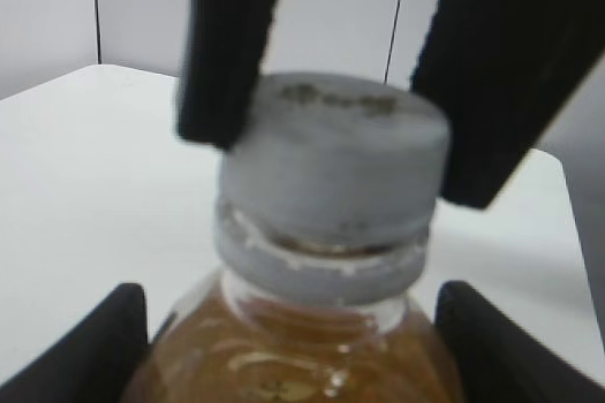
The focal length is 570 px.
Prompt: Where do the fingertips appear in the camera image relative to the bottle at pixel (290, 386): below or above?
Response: above

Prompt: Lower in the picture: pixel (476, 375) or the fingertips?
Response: pixel (476, 375)

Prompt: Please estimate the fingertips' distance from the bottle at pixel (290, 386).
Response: 40 millimetres

